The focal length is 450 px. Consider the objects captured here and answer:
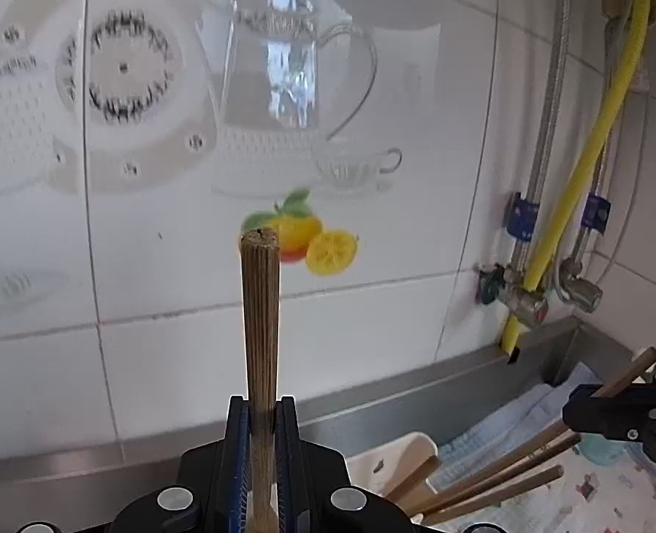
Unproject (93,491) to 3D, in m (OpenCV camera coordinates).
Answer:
(-0.175, 0.172, 0.280)

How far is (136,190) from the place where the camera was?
249 mm

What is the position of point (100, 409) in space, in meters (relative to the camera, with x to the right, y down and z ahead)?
(-0.166, 0.106, 0.290)

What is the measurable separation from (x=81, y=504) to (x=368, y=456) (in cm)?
22.8

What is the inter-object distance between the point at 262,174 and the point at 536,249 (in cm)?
35.7

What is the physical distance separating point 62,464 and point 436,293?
1.195 feet

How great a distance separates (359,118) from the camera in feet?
1.026

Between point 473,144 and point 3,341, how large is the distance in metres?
0.403

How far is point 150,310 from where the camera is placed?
0.931 ft

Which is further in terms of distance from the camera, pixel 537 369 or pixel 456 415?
pixel 537 369

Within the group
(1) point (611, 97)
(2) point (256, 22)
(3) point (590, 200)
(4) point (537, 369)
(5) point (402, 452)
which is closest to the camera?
(2) point (256, 22)

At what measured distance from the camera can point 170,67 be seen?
0.232 meters

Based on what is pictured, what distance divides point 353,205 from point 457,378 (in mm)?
244

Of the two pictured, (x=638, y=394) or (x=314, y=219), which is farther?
(x=314, y=219)

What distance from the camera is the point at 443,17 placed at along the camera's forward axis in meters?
0.316

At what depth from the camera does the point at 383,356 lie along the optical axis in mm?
428

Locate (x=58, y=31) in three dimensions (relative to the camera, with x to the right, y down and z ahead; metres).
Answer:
(-0.140, -0.133, 0.189)

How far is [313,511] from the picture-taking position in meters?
0.075

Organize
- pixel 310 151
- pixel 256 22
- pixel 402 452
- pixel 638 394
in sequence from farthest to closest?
pixel 402 452 > pixel 310 151 > pixel 256 22 > pixel 638 394

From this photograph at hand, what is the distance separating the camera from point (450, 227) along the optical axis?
40.7 cm

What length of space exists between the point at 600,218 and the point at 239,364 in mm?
436

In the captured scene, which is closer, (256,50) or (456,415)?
(256,50)

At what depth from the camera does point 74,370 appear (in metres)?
0.268
